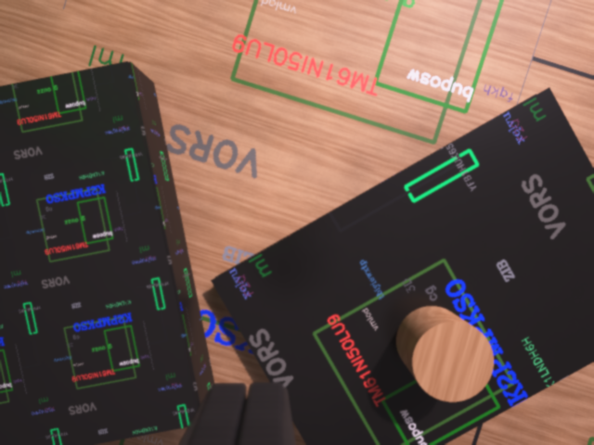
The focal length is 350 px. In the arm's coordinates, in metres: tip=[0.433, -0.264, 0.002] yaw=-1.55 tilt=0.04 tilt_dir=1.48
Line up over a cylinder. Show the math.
Cylinder: at (445, 353)
Spot straight below the gripper: (272, 311)
Gap right in the picture ~ 0.083 m
Gap up in the picture ~ -0.012 m
Picture right, in the arm's axes = (cos(yaw), sin(yaw)) = (cos(-1.55), sin(-1.55)) = (0.021, -1.000)
Picture up, in the arm's axes = (-sin(yaw), cos(yaw)) = (1.000, 0.021)
Move = gap right * picture right + gap up * picture up = 0.083 * (0.021, -1.000) + (-0.012) * (1.000, 0.021) = (-0.010, -0.083) m
Goal = tip + move = (0.433, -0.264) + (-0.010, -0.083) = (0.423, -0.347) m
Length of the move = sqrt((-0.010)**2 + (-0.083)**2) = 0.084 m
Lined up before the move (within 0.02 m)? 0.084 >= 0.02, so no
